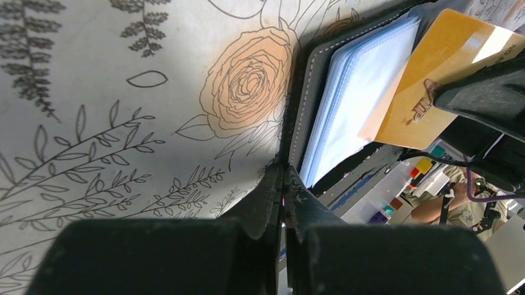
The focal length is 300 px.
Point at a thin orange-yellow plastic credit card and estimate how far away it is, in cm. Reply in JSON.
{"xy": [466, 44], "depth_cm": 14.2}
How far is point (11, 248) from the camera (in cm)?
7.1
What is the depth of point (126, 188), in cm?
8.6
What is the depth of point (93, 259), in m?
0.03
